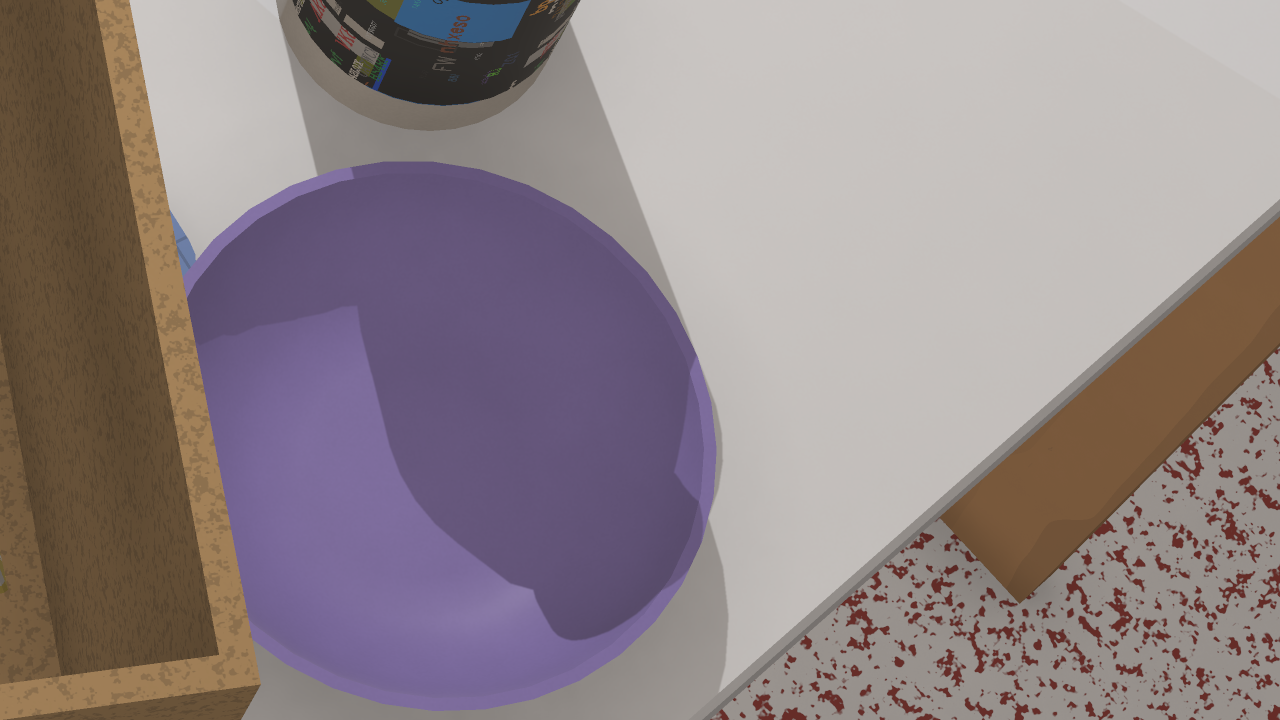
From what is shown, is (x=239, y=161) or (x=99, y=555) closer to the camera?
(x=99, y=555)

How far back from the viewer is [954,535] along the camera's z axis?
2.059 meters

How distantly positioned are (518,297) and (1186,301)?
71.9cm

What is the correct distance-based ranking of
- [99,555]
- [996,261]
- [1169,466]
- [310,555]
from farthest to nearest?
1. [1169,466]
2. [996,261]
3. [310,555]
4. [99,555]

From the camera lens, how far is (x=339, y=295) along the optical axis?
111.7cm

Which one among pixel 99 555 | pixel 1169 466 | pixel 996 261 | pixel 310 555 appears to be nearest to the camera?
pixel 99 555

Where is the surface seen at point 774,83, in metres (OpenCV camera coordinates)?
(0.033, -0.067, 1.173)

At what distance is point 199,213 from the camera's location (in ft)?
3.690

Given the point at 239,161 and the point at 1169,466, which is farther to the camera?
the point at 1169,466

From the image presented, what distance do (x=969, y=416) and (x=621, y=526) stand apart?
97 millimetres

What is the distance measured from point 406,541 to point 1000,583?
3.205ft

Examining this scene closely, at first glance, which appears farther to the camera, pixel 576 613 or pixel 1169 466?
pixel 1169 466

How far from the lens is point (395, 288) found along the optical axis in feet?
3.680

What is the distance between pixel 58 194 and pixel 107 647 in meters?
0.096

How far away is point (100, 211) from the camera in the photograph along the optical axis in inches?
38.15

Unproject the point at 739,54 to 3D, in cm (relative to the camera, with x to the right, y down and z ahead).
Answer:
(2.4, -7.4, 117.4)

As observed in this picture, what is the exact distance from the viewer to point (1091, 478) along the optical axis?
1942 millimetres

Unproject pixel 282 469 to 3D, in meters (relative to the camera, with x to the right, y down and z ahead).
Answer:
(-0.082, 0.025, 1.103)

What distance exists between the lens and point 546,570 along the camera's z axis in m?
1.107

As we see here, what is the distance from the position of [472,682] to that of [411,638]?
0.83 inches

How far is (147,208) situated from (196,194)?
19.0 centimetres

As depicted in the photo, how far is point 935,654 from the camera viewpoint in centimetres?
203.8

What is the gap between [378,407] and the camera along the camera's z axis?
1.114m
